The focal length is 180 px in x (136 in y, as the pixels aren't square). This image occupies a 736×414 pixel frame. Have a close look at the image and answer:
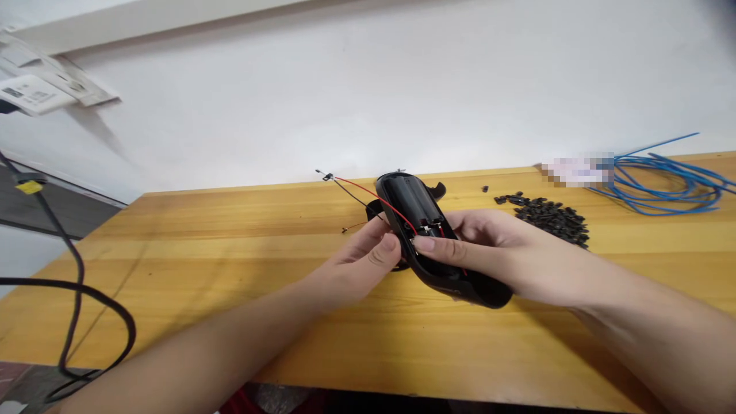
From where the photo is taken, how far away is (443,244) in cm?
12.8

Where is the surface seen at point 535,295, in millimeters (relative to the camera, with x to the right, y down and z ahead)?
(95, 66, 105)

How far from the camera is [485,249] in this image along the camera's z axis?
114mm

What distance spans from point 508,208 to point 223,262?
1.587 feet

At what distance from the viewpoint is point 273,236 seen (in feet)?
1.057

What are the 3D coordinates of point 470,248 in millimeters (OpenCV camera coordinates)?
(66, 35, 119)

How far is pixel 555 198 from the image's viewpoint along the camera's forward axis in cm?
30.5

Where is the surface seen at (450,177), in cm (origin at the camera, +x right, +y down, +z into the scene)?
(16.7, -8.1, 37.0)

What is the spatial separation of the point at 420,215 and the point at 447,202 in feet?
0.697

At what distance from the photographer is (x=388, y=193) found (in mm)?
150

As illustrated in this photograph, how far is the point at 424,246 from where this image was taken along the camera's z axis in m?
0.131

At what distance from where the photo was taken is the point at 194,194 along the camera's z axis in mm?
443

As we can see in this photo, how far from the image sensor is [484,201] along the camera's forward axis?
0.322 m

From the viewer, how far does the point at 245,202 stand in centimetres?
39.7
